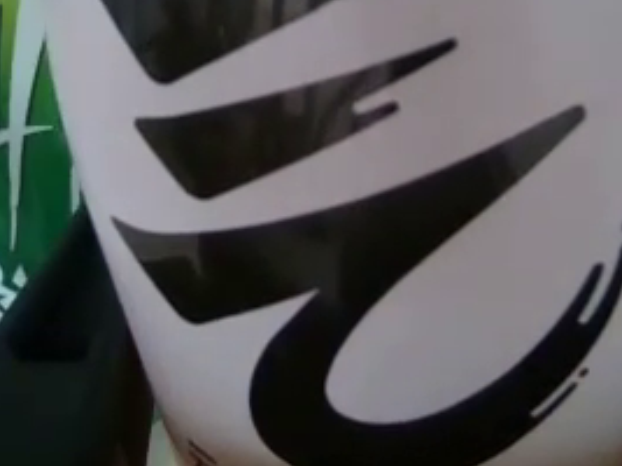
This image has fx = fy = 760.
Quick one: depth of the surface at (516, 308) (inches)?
2.6
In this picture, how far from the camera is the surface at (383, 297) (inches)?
2.6
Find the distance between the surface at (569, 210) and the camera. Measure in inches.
2.4
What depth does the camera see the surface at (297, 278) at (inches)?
2.6
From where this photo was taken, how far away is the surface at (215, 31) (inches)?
2.2
